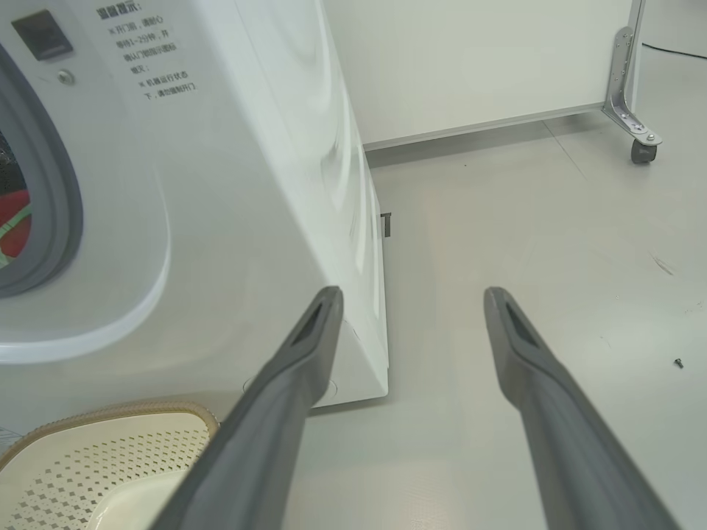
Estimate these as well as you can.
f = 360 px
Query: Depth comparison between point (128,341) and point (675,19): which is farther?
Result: Point (675,19), it's more distant.
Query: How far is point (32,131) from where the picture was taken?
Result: It's about 0.220 m away.
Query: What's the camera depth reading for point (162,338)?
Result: I'd estimate 0.334 m.
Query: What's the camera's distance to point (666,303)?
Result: Point (666,303) sits about 0.442 m away.
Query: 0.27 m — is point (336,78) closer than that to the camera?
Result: No
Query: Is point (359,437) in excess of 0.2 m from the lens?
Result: Yes
